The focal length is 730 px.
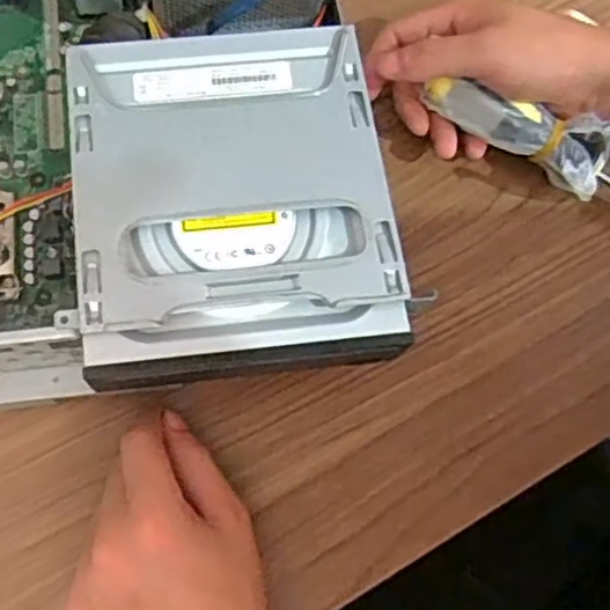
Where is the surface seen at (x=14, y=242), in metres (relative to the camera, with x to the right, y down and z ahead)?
(-0.160, -0.034, 0.387)

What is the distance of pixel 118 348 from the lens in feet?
1.022

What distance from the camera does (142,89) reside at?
0.344 meters

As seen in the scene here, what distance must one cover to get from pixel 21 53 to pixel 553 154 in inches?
12.61

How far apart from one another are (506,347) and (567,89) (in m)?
0.143

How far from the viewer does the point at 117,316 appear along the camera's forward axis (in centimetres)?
31.4

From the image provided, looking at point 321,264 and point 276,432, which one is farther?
point 276,432

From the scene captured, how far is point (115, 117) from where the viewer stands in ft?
1.101

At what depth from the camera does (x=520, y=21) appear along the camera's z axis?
1.285 feet

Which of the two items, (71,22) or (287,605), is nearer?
(287,605)

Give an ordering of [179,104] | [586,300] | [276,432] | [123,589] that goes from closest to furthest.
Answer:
[123,589], [179,104], [276,432], [586,300]

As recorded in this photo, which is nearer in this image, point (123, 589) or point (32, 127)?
point (123, 589)

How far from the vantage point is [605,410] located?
1.369 feet

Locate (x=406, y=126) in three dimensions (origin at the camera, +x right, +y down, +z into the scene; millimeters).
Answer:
(60, -108, 442)

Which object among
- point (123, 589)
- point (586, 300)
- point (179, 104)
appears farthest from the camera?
point (586, 300)

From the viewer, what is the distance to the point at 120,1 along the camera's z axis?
404mm

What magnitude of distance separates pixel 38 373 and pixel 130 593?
0.367ft

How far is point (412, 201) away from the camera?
17.30 inches

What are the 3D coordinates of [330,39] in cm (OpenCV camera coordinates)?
(1.2, -13.7, 36.9)

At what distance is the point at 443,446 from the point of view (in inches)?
15.75

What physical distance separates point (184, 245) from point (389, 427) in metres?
0.151

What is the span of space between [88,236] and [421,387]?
0.195 metres

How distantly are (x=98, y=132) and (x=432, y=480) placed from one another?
0.793ft
